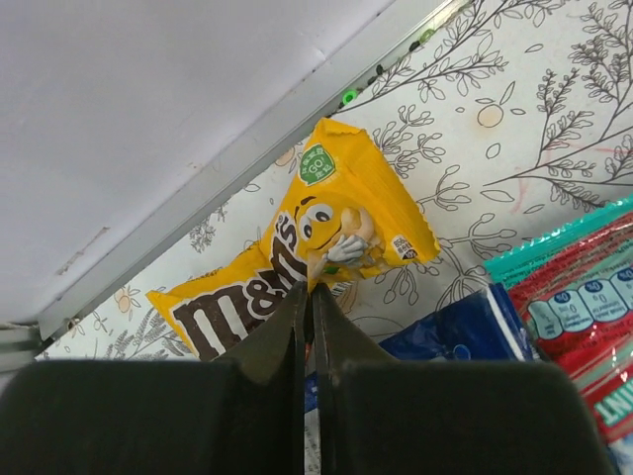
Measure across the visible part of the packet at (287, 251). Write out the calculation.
True span ≈ 10.2 cm
Edges: (175, 329), (396, 176)
Span in pixels = √((396 - 175)² + (329 - 176)²) = 269 px
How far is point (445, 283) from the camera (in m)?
0.147
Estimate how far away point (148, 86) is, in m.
0.165
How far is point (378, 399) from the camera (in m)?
0.032
